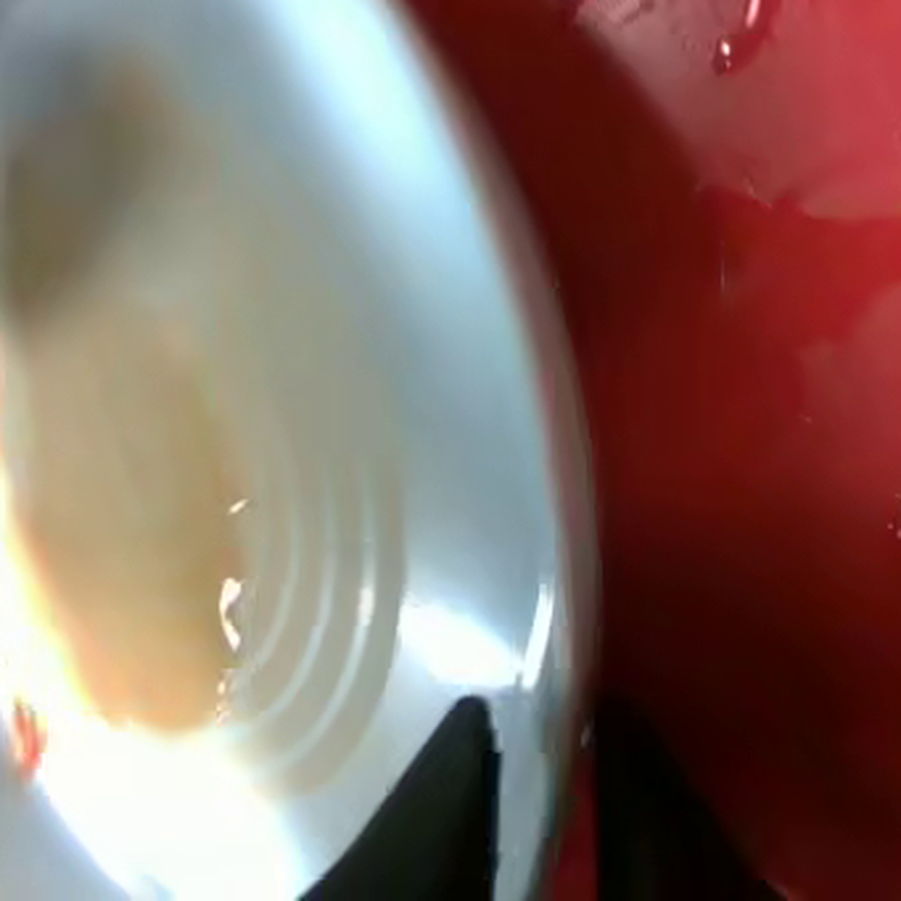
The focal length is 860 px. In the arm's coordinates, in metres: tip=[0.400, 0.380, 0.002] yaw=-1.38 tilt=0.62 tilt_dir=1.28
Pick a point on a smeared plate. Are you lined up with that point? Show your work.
Smeared plate: pixel (162, 479)
Spot straight below the gripper: (579, 709)
Offset right in the image ≈ -0.079 m
Offset up in the image ≈ 0.017 m
Image right, in the arm's axes = (cos(yaw), sin(yaw)) = (cos(-1.38), sin(-1.38)) = (0.190, -0.982)
Image up, in the arm's axes = (-sin(yaw), cos(yaw)) = (0.982, 0.190)
Move = offset right · image right + offset up · image up = -0.079 · (0.190, -0.982) + 0.017 · (0.982, 0.190) = (0.002, 0.081) m
Goal = tip + move = (0.400, 0.380) + (0.002, 0.081) = (0.402, 0.461) m
Distance to move = √(0.002² + 0.081²) = 0.081 m
Lined up (within 0.02 m)? 0.081 ≥ 0.02, so no
